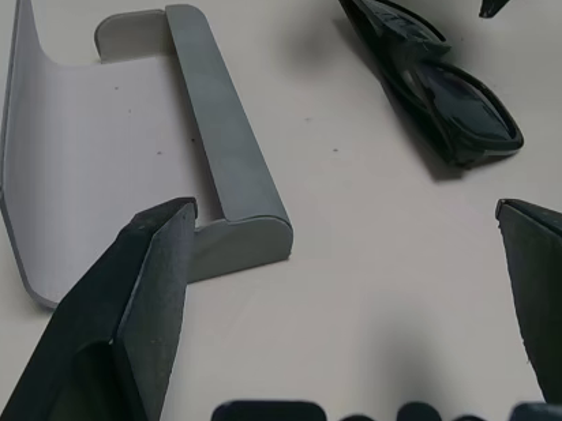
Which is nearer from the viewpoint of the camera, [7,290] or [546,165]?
[7,290]

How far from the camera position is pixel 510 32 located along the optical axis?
301mm

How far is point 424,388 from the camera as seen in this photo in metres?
0.16

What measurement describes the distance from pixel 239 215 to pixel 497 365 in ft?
0.30

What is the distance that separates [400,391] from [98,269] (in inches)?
4.00

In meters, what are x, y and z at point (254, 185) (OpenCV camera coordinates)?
(-0.009, -0.009, 0.184)

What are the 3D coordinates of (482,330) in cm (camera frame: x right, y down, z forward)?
(6.4, 3.8, 17.0)

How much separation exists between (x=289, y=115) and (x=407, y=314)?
11.4cm

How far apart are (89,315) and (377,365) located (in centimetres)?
10.4

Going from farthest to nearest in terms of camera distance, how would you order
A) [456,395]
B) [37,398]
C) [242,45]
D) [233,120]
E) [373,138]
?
[242,45], [373,138], [233,120], [456,395], [37,398]

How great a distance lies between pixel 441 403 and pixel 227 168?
0.334 ft

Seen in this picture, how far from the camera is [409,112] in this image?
0.796 ft

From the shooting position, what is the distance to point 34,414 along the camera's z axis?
0.07 m

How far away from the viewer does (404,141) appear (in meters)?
0.23

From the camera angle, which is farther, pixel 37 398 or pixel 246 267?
pixel 246 267

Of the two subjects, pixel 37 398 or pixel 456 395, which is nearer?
pixel 37 398

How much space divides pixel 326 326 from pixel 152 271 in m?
0.09

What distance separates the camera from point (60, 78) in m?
0.27

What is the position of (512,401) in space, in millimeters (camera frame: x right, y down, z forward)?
(67, 55, 154)

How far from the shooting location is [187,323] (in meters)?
0.17

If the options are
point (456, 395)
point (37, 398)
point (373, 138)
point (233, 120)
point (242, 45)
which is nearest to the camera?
point (37, 398)

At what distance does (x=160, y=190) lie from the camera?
0.22 m

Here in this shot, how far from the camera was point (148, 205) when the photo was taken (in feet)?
0.69
